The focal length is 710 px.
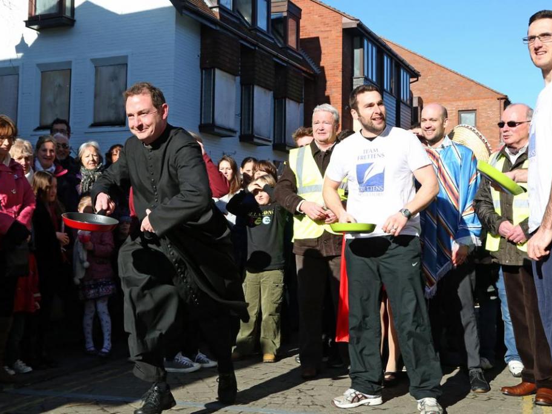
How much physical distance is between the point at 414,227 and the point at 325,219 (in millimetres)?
886

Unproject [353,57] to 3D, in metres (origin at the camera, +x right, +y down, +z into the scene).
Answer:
(3.35, -6.46, 30.96)

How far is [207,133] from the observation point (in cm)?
2194

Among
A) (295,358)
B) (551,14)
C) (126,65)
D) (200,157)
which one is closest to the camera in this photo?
(551,14)

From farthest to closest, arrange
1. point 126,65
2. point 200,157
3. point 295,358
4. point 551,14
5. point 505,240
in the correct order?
point 126,65
point 295,358
point 505,240
point 200,157
point 551,14

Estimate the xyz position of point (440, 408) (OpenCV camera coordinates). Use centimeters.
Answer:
(111, 137, 489)

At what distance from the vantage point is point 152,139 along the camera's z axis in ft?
16.3

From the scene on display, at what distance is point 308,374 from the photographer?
6.32m

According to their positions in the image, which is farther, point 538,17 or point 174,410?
point 174,410

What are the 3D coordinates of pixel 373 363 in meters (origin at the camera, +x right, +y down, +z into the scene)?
(0.69, 1.12, 5.15)

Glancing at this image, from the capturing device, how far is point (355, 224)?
15.2ft

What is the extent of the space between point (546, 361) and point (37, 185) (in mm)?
4837

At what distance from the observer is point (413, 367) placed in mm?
4964

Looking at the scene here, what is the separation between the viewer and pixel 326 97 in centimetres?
2940

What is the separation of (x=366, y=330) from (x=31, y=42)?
19.4m

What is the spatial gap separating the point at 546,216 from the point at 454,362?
10.9 ft

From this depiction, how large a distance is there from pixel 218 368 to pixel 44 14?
18.5 meters

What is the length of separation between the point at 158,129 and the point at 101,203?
0.65 m

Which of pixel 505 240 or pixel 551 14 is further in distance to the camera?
pixel 505 240

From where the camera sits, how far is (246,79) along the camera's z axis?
24.2m

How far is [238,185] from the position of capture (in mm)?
8668

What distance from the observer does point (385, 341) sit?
21.7 feet

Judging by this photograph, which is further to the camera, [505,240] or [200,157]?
[505,240]
